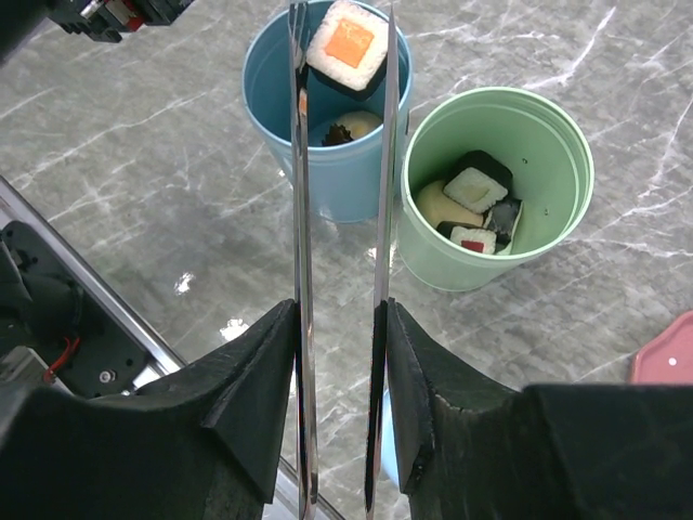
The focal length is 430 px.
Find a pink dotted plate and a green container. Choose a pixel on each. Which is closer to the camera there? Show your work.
Pink dotted plate: at (663, 362), depth ≈ 35.0 cm
Green container: at (515, 125), depth ≈ 27.6 cm
Compare the depths: 27.6 < 35.0
Answer: green container
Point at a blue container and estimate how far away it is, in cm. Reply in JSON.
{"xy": [344, 170], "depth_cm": 27.8}
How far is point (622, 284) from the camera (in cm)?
37.3
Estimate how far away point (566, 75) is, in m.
0.41
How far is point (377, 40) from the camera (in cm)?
22.2
